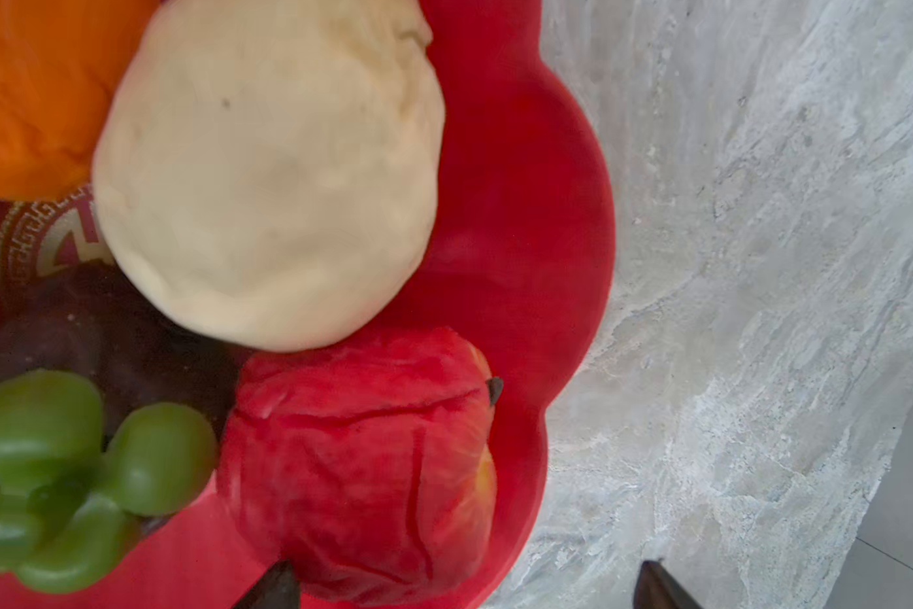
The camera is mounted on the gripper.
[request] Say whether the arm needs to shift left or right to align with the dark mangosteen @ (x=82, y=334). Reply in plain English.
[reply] In this image, the dark mangosteen @ (x=82, y=334) sits on the gripper's left.
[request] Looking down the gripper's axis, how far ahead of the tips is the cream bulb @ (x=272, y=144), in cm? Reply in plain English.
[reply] The along-axis distance from the fingertips to the cream bulb @ (x=272, y=144) works out to 1.2 centimeters.
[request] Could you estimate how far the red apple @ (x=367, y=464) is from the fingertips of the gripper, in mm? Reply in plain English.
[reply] The gap between the jaw tips and the red apple @ (x=367, y=464) is about 37 millimeters.
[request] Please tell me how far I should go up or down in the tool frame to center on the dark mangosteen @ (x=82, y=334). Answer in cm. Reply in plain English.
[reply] The gripper's vertical error to the dark mangosteen @ (x=82, y=334), expressed in its own frame, is 4.7 centimeters up.
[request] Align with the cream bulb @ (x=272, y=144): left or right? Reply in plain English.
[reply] To line up with the cream bulb @ (x=272, y=144), the gripper must shift left.
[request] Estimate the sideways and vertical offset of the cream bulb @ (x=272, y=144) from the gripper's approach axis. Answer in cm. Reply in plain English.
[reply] To line the gripper up with the cream bulb @ (x=272, y=144) in its own frame, it should move 3.2 centimeters left and 8.0 centimeters up.
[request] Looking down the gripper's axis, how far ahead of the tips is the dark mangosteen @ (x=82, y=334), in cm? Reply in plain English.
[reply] The dark mangosteen @ (x=82, y=334) lies ahead of the gripper tips, along the gripper axis, by 1.6 centimeters.
